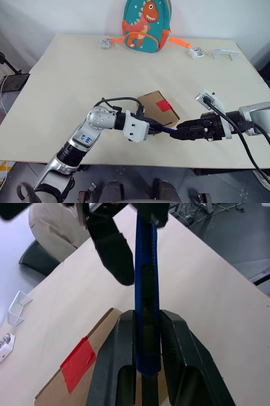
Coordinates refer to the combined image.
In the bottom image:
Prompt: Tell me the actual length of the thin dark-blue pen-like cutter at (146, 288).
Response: about 9.3 centimetres

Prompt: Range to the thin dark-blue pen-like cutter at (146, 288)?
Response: about 9.5 centimetres

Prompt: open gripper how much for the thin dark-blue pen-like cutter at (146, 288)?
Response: about 1.3 centimetres

